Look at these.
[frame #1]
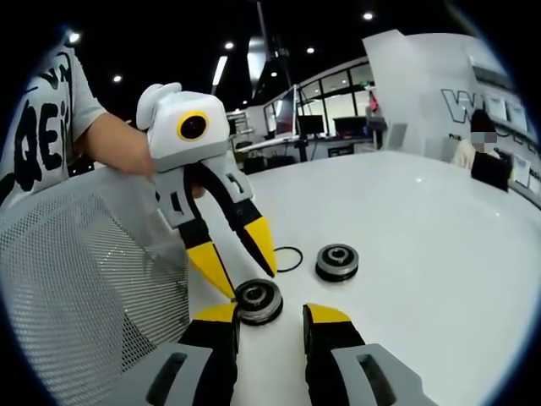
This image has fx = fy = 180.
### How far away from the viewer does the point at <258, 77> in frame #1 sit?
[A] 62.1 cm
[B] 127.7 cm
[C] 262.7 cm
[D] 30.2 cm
A

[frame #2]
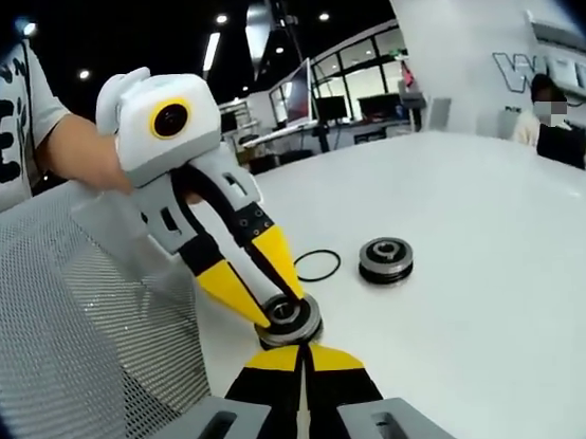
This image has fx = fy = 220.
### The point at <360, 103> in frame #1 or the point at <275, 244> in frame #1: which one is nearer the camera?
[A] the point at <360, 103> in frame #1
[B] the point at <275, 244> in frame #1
B

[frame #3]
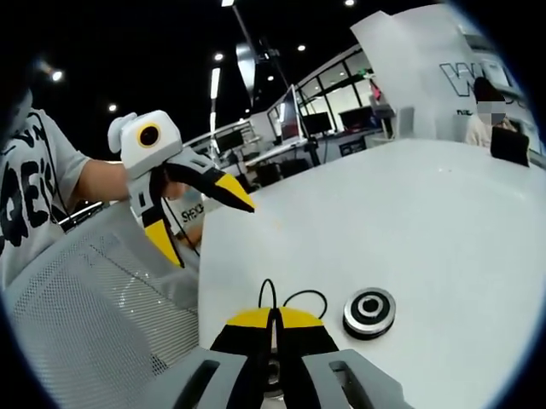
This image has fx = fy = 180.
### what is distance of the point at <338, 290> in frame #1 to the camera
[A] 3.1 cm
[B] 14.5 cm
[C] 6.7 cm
B

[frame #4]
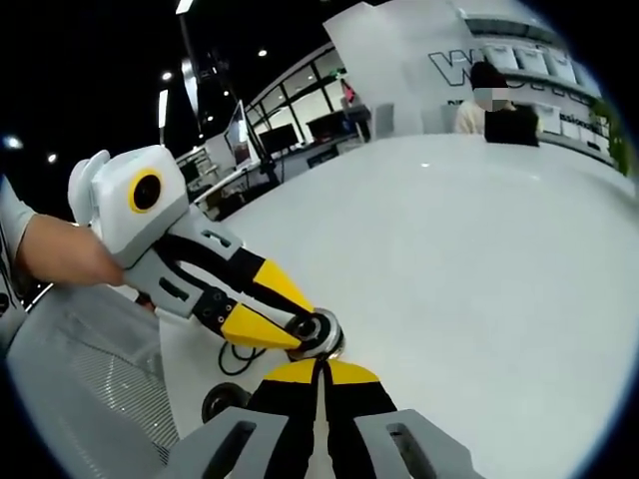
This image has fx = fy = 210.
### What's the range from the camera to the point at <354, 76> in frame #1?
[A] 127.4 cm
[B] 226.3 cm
B

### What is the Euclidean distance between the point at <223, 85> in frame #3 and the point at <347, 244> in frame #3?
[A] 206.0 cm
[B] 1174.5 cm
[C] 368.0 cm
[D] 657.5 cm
C

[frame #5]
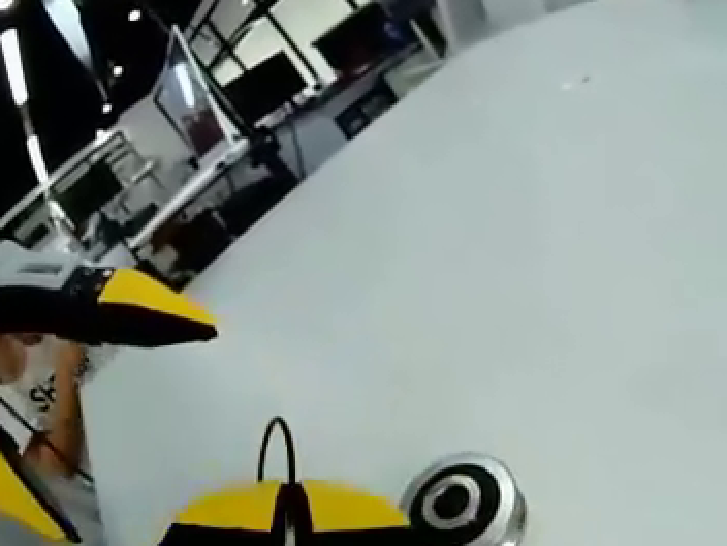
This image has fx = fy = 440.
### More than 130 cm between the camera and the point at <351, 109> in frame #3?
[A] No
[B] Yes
B

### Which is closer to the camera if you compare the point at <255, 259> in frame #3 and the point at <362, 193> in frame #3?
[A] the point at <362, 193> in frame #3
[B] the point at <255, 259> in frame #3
B

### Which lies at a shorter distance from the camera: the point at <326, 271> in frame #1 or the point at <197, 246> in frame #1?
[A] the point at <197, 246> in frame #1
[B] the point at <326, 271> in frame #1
A

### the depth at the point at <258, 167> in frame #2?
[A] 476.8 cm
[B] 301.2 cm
B

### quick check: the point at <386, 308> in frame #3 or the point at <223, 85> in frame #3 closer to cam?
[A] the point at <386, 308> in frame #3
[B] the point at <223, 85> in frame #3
A

